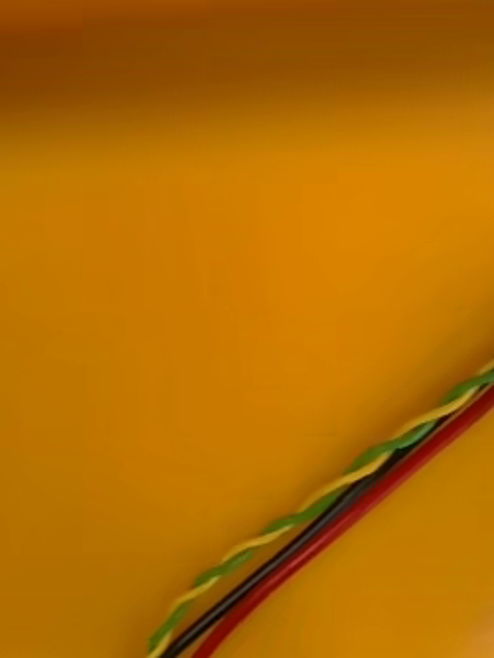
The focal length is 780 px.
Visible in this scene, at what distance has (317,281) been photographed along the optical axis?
0.311 feet

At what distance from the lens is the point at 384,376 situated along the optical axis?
0.320 ft

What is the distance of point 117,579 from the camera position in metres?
0.099

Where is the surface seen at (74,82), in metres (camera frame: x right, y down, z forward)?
(-0.019, -0.027, 0.088)

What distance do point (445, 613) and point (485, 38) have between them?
7.0 centimetres

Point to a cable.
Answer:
[297,566]

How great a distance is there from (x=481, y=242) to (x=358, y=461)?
3.0cm

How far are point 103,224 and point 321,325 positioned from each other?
2.8 cm

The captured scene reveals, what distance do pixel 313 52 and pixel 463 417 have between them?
0.046m

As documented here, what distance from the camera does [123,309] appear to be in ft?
0.305

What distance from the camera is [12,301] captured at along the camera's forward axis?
9.2cm

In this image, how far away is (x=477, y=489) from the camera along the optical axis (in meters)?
0.101

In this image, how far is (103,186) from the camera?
0.090 metres

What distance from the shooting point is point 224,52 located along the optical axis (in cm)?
8.9

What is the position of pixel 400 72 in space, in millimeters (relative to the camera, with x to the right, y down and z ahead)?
(16, -28, 92)
